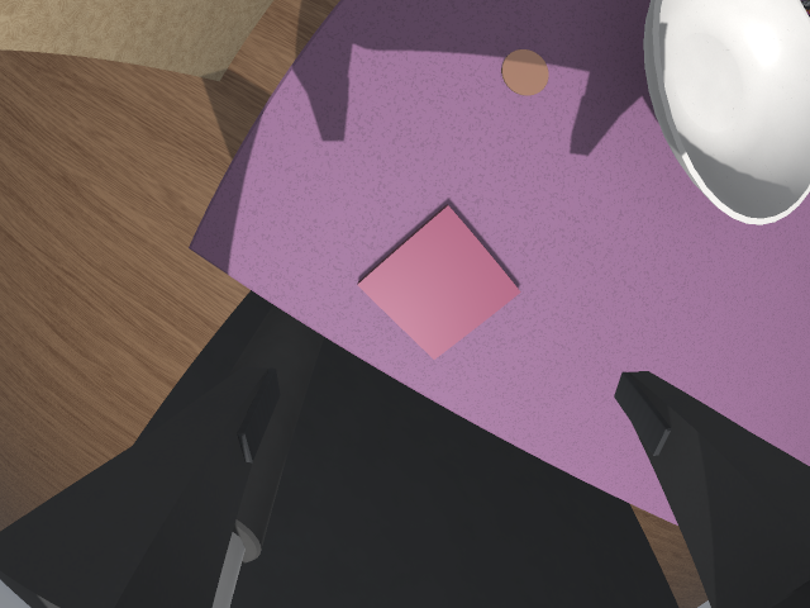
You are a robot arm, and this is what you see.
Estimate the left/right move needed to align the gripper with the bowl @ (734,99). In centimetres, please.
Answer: Right by 16.0 centimeters
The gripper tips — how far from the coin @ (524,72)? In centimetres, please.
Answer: 13.2 centimeters
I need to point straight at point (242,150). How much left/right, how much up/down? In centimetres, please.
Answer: Left by 8.4 centimeters, up by 5.8 centimeters
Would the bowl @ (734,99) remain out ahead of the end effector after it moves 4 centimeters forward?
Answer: Yes
